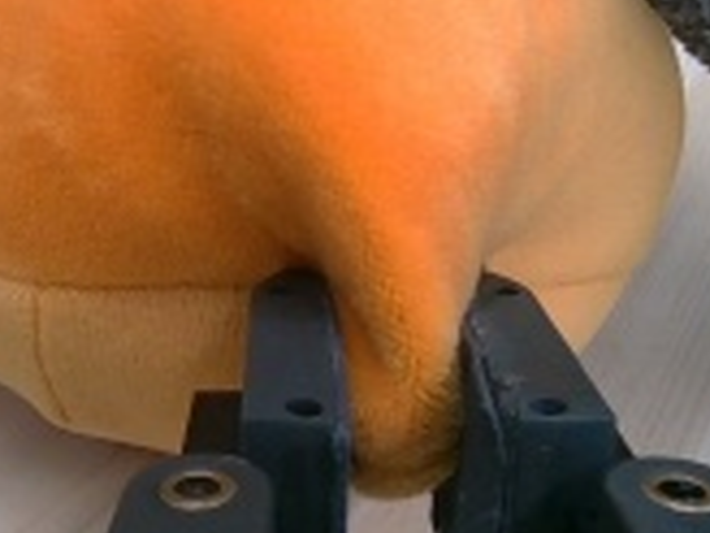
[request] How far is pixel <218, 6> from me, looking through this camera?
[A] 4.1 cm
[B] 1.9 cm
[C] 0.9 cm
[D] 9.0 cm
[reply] D
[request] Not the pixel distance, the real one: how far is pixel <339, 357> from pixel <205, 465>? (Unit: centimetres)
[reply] 2.0 cm.
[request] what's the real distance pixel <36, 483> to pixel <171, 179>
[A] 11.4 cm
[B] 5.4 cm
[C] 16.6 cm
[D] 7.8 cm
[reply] D
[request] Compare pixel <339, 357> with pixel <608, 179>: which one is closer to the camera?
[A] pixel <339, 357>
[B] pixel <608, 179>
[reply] A
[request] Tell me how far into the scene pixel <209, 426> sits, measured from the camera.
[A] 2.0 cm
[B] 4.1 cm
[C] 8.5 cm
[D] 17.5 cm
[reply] C
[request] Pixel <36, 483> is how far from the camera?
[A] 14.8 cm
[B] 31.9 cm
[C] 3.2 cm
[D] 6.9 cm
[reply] A
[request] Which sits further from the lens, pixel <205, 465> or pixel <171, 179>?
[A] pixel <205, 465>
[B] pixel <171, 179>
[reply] B
